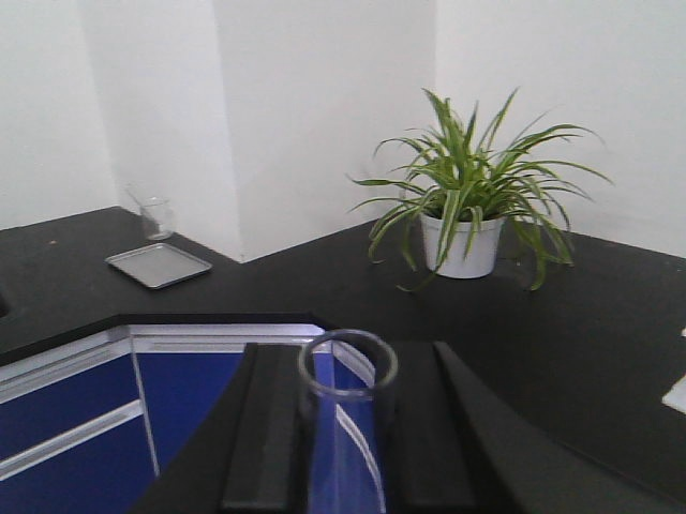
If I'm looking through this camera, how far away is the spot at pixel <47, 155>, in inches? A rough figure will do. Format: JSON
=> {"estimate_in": 60}
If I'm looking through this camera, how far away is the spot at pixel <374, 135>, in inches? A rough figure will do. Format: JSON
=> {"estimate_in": 55}
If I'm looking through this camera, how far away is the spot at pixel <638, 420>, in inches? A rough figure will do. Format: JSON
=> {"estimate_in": 27}
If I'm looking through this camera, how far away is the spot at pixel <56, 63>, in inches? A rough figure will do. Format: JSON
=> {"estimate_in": 58}
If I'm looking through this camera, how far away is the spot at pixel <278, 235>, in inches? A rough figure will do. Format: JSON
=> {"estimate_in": 49}
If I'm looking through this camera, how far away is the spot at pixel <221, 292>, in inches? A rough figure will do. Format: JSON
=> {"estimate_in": 42}
